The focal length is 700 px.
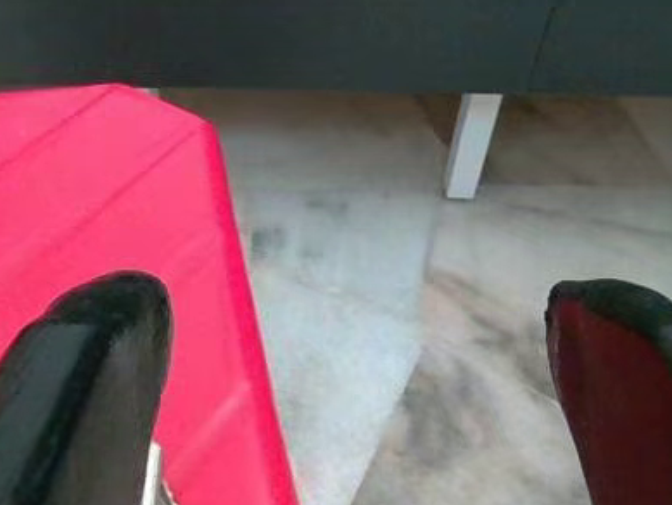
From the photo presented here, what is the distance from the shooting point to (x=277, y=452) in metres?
0.177

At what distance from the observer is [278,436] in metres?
0.182

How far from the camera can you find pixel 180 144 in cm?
27.1

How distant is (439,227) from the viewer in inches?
35.75

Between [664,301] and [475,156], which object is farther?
[475,156]

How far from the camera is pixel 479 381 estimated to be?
74.4cm

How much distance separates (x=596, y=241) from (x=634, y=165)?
0.631 feet

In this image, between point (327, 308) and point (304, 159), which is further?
point (304, 159)

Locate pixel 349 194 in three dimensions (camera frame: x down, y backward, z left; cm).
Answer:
(-7.7, -94.4, -1.9)

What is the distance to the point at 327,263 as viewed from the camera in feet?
2.791

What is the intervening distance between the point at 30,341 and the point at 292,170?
0.912 metres

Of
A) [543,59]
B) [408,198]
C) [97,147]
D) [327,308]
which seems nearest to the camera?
[97,147]

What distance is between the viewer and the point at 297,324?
78.4cm

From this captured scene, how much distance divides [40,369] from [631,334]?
61 mm

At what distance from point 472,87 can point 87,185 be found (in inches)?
21.37

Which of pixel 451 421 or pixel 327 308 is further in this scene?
pixel 327 308

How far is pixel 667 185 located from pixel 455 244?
1.141ft

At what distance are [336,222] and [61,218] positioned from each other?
2.206ft

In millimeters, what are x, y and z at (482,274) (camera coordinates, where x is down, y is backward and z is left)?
(27, -854, -181)

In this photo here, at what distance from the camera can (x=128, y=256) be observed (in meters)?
0.225

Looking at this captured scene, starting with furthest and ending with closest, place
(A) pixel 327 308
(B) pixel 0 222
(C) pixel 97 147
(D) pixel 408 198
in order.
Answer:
(D) pixel 408 198, (A) pixel 327 308, (C) pixel 97 147, (B) pixel 0 222

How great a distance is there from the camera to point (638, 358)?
0.074 meters

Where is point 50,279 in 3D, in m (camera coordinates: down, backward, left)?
(0.009, -0.217, 0.090)
